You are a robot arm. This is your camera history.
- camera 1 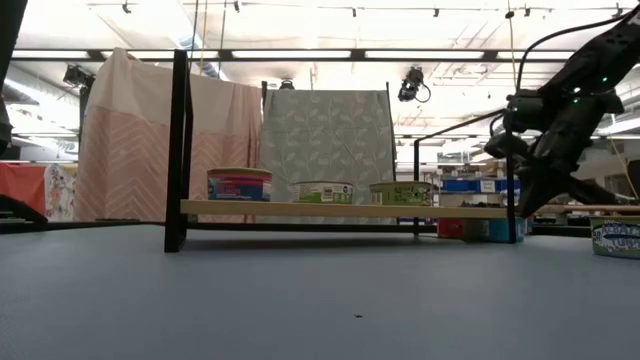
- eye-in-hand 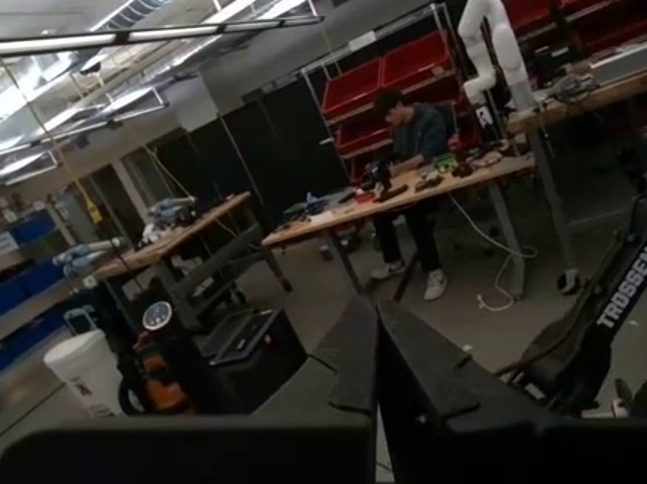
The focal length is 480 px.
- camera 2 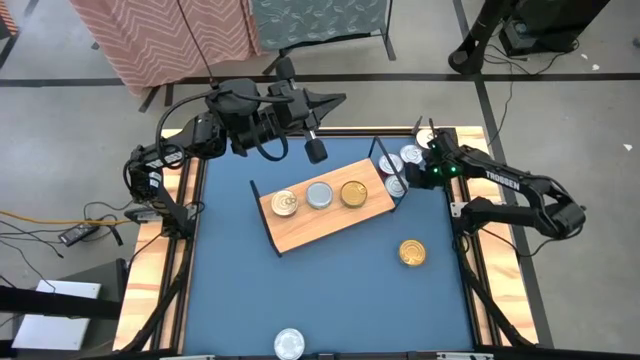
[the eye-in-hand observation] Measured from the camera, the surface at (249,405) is 230 centimetres away.
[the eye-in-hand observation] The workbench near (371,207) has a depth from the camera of 276 centimetres.
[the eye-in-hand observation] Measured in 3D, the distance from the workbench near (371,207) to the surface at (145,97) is 375 centimetres.
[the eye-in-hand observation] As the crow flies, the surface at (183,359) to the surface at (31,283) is 382 centimetres.
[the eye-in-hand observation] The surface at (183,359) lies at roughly 185 centimetres from the camera.
